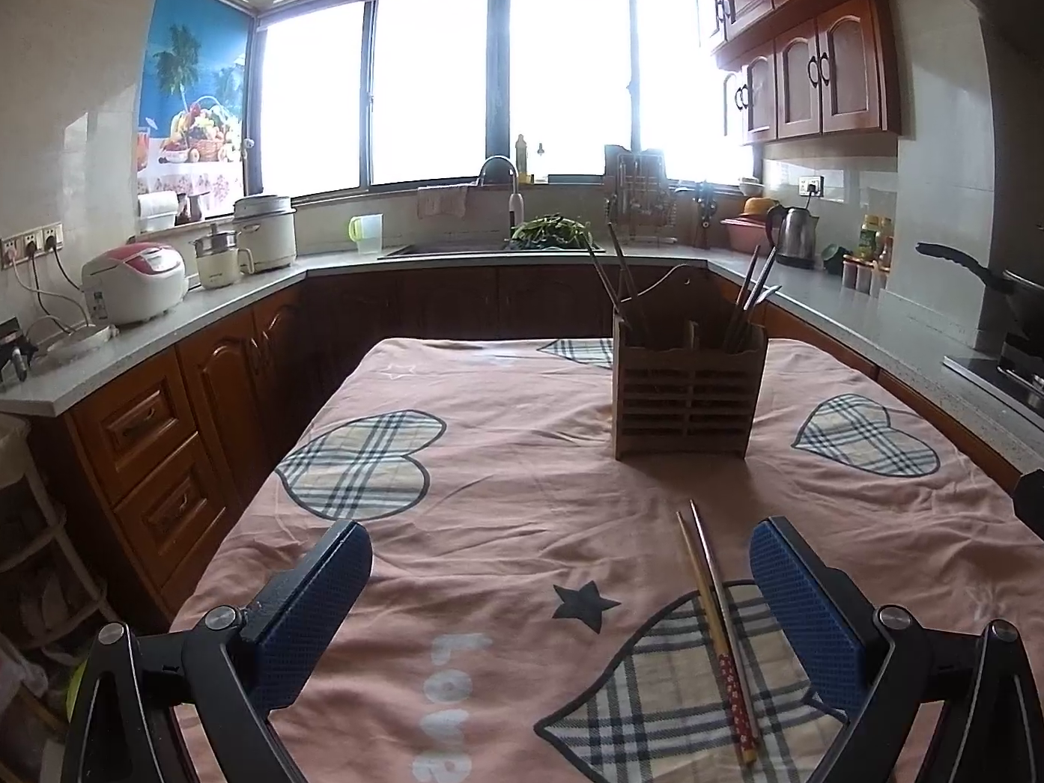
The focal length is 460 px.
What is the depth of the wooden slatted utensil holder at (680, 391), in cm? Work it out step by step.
True span ≈ 18.6 cm
Edge pixels: (690, 267), (690, 451)
Apparent span = 451 − 267 = 184 px
Depth = focal length × true span ÷ apparent span = 460 × 18.6 ÷ 184 = 46.5 cm
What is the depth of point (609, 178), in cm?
171.2
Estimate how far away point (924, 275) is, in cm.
79.5
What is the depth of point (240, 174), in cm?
178.4
